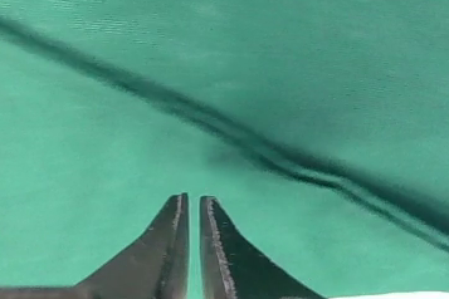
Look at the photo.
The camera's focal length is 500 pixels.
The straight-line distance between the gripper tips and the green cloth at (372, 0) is 0.075 m.
